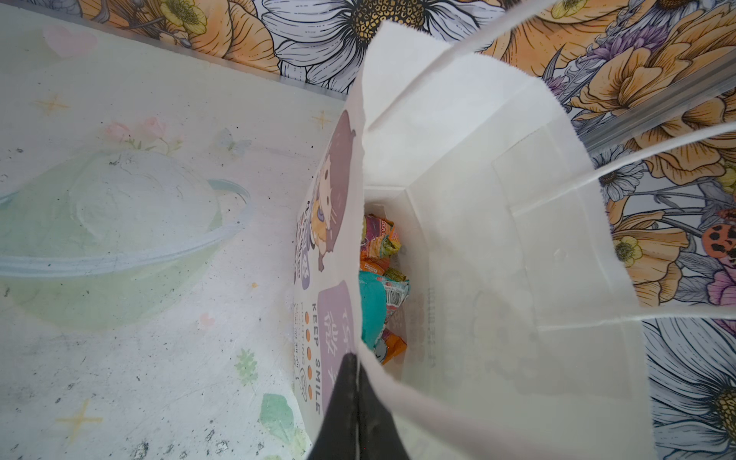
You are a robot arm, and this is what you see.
Prompt: camera to pixel <519, 217> distance pls
Response: 0.196 metres

Prompt: Find the difference in distance from the camera, pixel <258, 157> versus pixel <484, 205>.
Response: 0.156 metres

Prompt: the depth at pixel <274, 139>?
Response: 0.391 metres

Prompt: distance pixel <484, 205> and pixel <274, 139>
Response: 0.309 metres

Prompt: Give the 3D distance separating pixel <138, 130> and pixel <258, 157>.
Response: 0.145 metres

